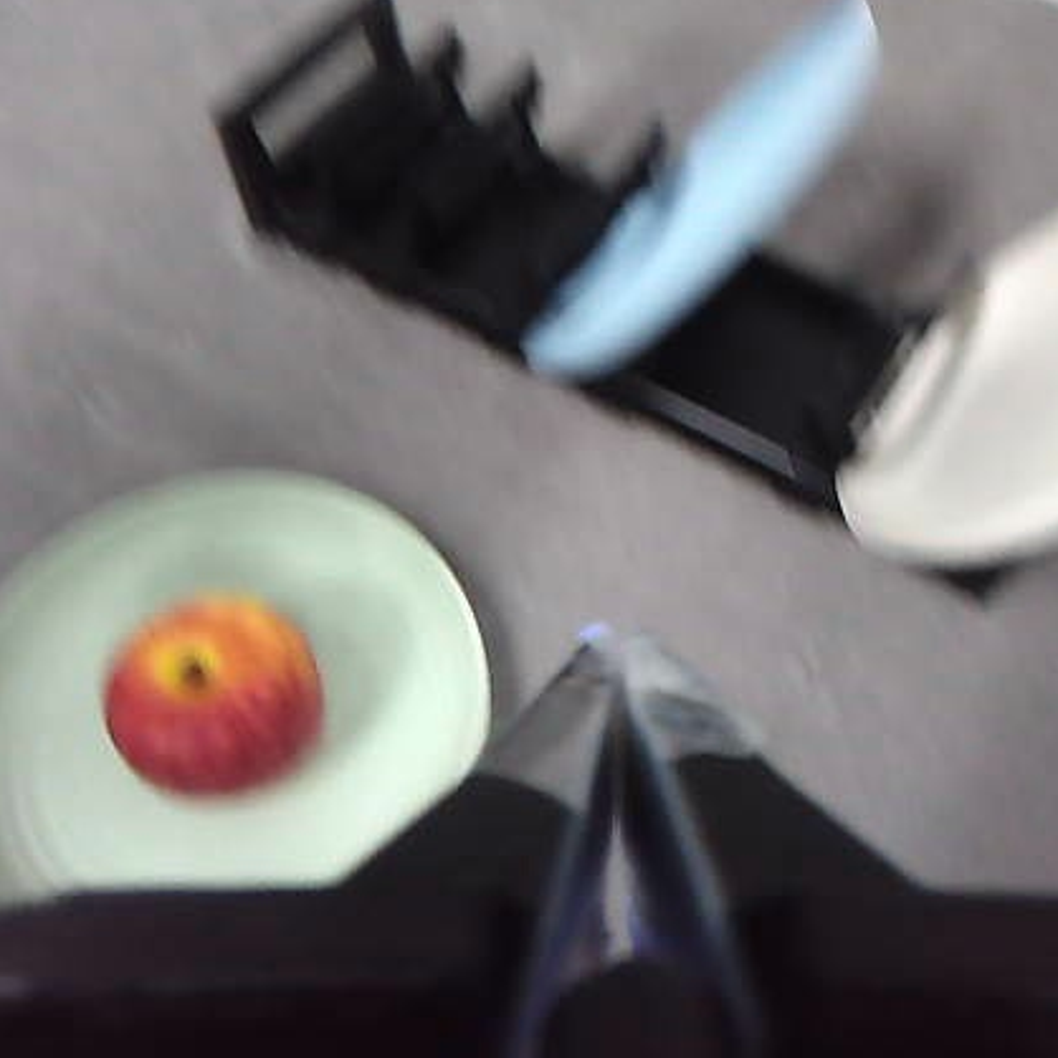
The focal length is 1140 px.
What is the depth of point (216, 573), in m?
0.47
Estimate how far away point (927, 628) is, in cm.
47.8
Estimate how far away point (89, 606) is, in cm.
45.7
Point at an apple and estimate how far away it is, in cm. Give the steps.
Location: (213, 697)
Edges: (180, 603), (241, 787)
Apparent size = √((241 − 180)² + (787 − 603)²) = 194 px
Actual size ≈ 6.7 cm
Depth = focal length × actual size / apparent size = 1140 × 6.7 / 194 = 39.4 cm
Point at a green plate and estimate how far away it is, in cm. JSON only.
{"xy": [39, 811], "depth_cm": 41.9}
